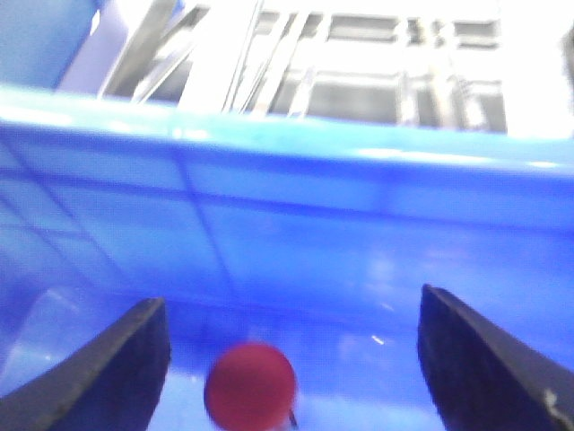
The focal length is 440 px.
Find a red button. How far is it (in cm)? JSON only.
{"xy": [249, 385], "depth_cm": 18.9}
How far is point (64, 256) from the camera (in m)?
0.248
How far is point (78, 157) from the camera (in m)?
0.166
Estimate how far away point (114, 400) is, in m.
0.084
